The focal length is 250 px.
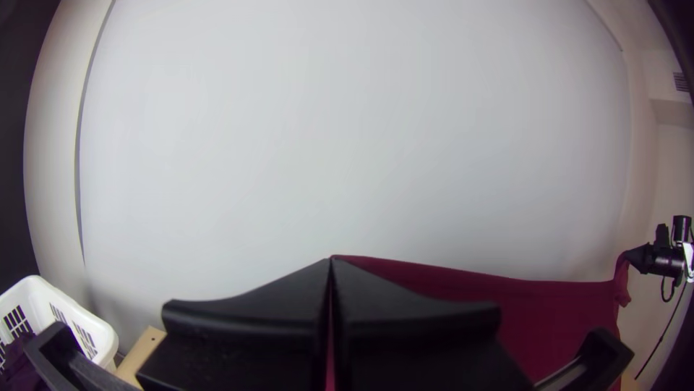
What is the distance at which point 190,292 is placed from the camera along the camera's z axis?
442 mm

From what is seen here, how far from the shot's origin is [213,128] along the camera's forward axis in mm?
387

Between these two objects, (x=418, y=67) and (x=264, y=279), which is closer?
(x=418, y=67)

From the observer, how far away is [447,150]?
0.39m

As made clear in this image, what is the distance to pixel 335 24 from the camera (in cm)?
35.6

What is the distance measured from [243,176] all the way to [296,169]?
93mm

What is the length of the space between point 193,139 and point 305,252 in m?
0.28

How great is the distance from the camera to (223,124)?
1.267 ft

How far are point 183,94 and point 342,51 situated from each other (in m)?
0.30

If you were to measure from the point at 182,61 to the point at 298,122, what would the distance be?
27.2cm

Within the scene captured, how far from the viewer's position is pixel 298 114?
0.38m

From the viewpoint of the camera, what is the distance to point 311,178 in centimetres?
40.3

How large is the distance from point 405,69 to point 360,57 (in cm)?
7.8

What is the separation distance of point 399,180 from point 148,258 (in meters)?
0.54

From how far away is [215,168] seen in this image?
39.9 cm

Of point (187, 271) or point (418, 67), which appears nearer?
point (418, 67)

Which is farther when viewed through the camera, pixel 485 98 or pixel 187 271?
pixel 187 271

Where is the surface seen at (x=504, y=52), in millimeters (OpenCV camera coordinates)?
(362, -306, 353)

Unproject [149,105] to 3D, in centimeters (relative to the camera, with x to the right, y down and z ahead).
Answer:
(-35.8, -18.9, 37.5)

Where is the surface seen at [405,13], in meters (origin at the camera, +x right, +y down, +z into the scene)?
(0.141, -0.344, 0.349)

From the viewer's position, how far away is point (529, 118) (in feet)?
1.24
